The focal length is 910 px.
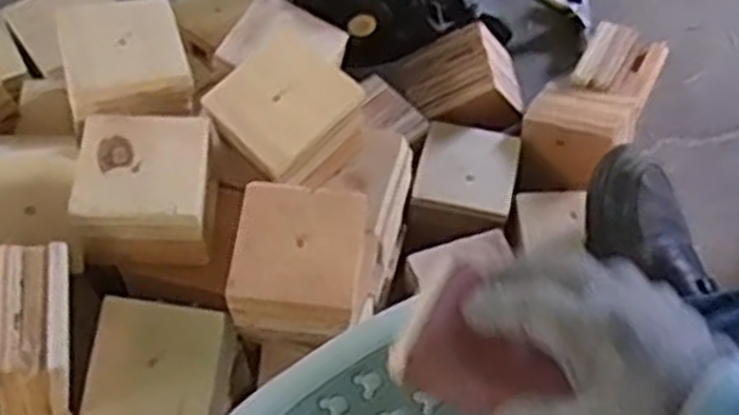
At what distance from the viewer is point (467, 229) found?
0.858m

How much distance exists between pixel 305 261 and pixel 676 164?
49.6 centimetres

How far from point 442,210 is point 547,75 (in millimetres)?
273

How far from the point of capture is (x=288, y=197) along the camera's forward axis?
0.666 m

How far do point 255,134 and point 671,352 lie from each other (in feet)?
1.282

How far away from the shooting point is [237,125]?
702 mm

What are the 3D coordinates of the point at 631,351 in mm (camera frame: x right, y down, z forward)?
(115, 63, 398)

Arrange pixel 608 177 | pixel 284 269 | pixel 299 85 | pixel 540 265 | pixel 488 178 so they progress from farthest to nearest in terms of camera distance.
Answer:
pixel 488 178, pixel 608 177, pixel 299 85, pixel 284 269, pixel 540 265

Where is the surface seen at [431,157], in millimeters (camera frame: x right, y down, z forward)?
(60, -49, 881)

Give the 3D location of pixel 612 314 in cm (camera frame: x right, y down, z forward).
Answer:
(11.0, 4.9, 41.1)

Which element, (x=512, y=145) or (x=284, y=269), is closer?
(x=284, y=269)

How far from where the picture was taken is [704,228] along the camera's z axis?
3.117 ft

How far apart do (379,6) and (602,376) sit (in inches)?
23.15

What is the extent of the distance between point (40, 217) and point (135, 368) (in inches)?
5.42

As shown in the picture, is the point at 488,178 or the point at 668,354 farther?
the point at 488,178

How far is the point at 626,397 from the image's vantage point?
39.0 centimetres

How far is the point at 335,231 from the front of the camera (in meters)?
0.659

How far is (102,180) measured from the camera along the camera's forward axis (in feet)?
2.212

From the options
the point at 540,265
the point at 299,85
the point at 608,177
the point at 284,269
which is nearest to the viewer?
the point at 540,265

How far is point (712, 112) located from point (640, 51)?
15.9 centimetres

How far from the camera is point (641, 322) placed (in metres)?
0.409

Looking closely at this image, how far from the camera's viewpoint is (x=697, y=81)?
105.9 cm

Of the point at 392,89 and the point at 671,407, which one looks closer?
the point at 671,407
